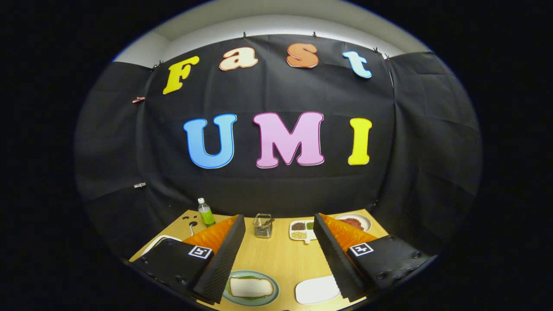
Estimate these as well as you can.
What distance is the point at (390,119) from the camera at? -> 0.709 meters
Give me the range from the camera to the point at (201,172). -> 0.745 meters
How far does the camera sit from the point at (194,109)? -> 0.661 meters
